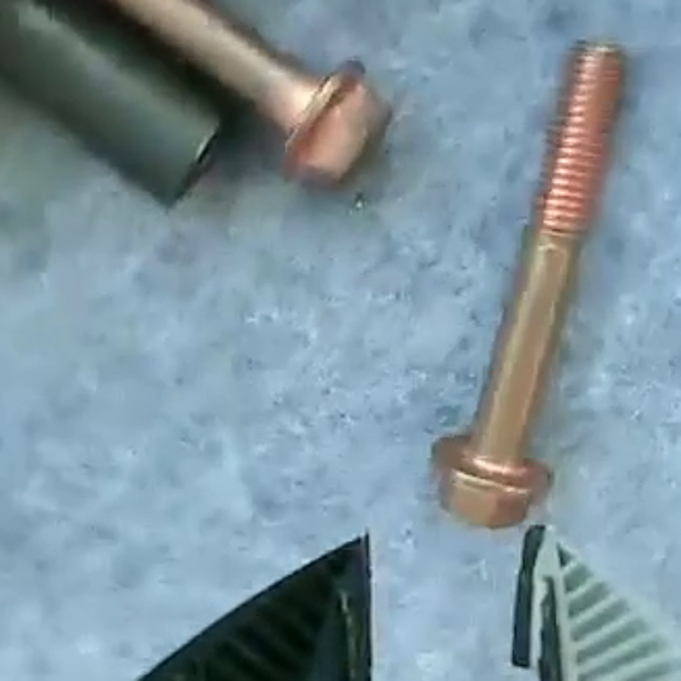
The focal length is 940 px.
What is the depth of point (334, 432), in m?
0.159
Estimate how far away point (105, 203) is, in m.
0.148
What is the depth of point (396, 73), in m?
0.139
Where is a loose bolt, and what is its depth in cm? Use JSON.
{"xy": [527, 323], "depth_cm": 14.5}
